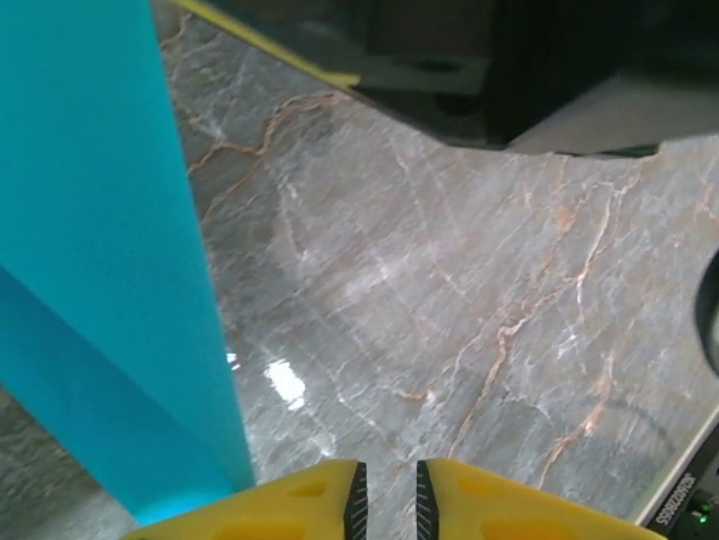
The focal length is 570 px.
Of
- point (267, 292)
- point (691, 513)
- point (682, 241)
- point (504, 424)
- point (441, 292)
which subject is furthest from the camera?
point (691, 513)

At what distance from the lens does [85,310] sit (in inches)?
3.53

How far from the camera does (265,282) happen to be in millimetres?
114

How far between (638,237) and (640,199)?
16mm

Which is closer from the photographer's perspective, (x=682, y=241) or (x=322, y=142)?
(x=322, y=142)

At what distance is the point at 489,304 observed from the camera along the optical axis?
16.5cm

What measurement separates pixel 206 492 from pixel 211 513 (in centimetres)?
4.0

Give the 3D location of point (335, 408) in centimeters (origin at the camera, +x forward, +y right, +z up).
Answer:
(13.1, -0.5, -3.2)

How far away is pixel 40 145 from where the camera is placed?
0.08 meters

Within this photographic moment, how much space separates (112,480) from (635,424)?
238 mm

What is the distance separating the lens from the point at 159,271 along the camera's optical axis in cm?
9.7

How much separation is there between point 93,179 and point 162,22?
0.093 ft

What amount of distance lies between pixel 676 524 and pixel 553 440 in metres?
0.16

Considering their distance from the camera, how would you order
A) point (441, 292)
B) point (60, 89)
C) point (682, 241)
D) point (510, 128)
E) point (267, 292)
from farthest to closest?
point (682, 241) > point (441, 292) > point (267, 292) > point (60, 89) > point (510, 128)

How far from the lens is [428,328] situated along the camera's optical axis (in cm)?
14.9

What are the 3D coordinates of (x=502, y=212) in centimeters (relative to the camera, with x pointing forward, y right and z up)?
(16.3, 4.2, 1.7)

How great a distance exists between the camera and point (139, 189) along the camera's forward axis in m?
0.09

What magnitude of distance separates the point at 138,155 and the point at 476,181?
0.09m

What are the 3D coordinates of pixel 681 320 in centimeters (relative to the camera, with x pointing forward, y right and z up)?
(27.8, 16.4, -2.6)

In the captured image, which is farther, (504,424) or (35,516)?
(504,424)

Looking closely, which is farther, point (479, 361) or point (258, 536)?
point (479, 361)

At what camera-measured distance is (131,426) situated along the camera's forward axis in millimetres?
98

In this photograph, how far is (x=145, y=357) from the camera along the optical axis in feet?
0.32
